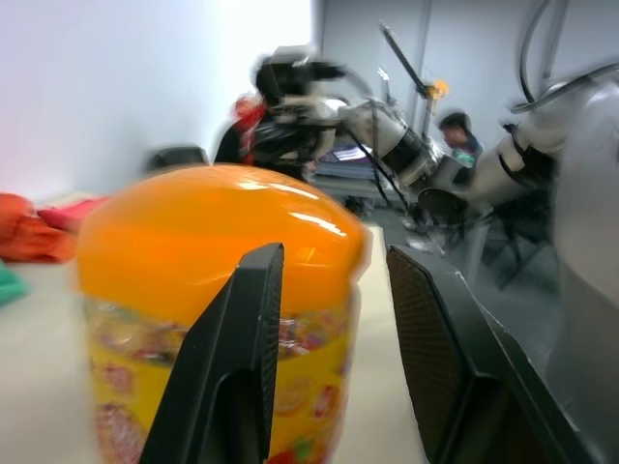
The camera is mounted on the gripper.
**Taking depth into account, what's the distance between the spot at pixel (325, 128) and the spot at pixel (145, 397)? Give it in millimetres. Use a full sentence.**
The straight-line distance between the spot at pixel (325, 128) and the spot at pixel (145, 397) is 305 mm.

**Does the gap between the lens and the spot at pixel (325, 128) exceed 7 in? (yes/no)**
Yes

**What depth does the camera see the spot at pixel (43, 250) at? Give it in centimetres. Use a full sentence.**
The estimated depth of the spot at pixel (43, 250) from the camera is 54.2 cm.

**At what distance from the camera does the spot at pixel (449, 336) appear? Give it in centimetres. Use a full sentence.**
The spot at pixel (449, 336) has a depth from the camera of 6.4 cm.

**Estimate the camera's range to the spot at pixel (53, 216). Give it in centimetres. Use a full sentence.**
In this image, the depth of the spot at pixel (53, 216) is roughly 61.2 cm.

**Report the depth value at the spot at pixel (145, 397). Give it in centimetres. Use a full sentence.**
In camera coordinates, the spot at pixel (145, 397) has a depth of 14.7 cm.

